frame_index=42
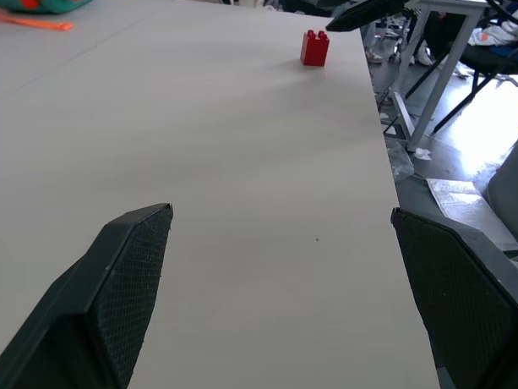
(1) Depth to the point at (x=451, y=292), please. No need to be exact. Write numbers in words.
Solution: Seventy-one millimetres
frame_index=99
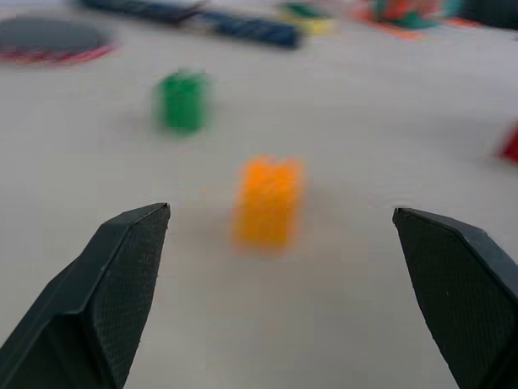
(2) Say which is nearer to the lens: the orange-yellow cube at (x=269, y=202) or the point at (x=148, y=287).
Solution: The point at (x=148, y=287)
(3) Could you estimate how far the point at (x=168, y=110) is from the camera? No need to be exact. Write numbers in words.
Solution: Two hundred fifty-eight millimetres
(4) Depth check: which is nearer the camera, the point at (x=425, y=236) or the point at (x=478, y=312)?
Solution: The point at (x=478, y=312)
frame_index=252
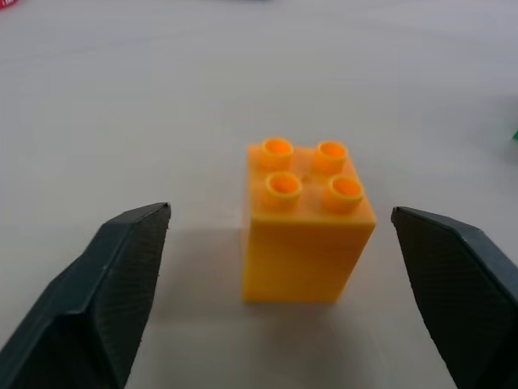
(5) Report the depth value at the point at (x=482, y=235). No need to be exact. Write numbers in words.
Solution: Seventy-one millimetres
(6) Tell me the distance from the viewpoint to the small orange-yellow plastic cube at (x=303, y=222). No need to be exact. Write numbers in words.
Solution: Eighty-six millimetres
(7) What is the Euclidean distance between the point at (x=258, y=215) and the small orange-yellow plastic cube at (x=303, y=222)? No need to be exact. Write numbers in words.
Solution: Twelve millimetres
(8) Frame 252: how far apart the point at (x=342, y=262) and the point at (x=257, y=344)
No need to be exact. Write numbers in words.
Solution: Thirty-four millimetres
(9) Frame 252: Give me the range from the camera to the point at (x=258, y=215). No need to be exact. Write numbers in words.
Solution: Eighty-five millimetres
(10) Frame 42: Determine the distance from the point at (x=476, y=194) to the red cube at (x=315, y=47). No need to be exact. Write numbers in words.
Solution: One thousand one hundred sixty-one millimetres
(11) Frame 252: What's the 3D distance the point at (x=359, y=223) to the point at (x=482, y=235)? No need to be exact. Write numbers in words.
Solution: Twenty-seven millimetres
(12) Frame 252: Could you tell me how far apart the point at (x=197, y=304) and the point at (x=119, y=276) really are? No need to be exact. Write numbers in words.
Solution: Forty-two millimetres
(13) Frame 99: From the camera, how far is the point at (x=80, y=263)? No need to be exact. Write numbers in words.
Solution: Sixty-four millimetres
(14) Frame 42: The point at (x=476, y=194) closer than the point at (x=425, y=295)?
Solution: No
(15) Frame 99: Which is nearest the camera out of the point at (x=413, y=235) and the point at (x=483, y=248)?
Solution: The point at (x=483, y=248)
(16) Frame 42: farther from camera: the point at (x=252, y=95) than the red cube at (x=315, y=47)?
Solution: No
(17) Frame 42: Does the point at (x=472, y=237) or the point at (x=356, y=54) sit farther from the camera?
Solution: The point at (x=356, y=54)
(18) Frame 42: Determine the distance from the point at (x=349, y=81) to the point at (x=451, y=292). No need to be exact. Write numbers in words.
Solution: Three hundred ninety-two millimetres
